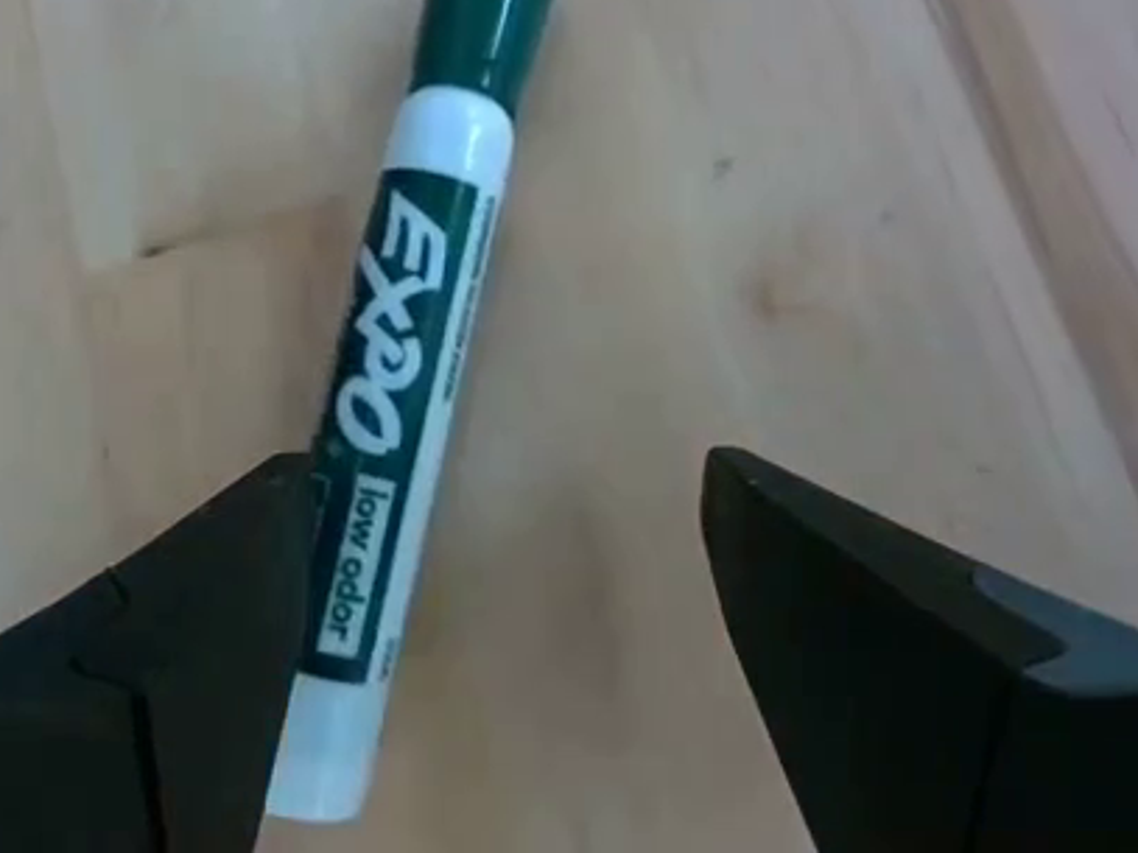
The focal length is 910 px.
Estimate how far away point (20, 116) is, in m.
0.144
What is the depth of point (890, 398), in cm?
11.6
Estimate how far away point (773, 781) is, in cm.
11.0
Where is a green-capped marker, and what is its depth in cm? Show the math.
Position in the image: (387, 378)
Edge pixels: (339, 352), (459, 380)
Apparent size = √((459 - 339)² + (380 - 352)²) = 123 px
Actual size ≈ 1.5 cm
Depth = focal length · actual size / apparent size = 910 · 1.5 / 123 = 11.1 cm
